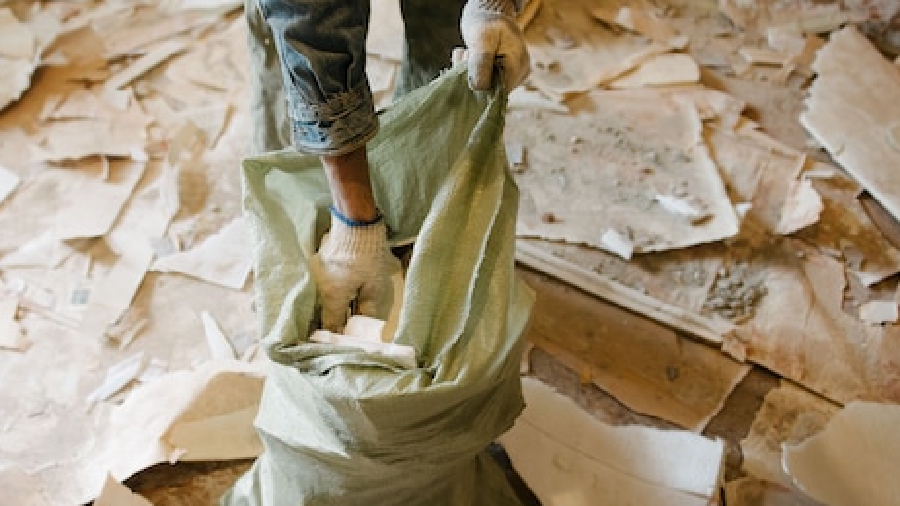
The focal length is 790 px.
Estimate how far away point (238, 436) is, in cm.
153.6
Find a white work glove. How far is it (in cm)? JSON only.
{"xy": [353, 271], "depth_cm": 118.0}
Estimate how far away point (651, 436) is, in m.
1.496
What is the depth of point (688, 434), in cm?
149.5
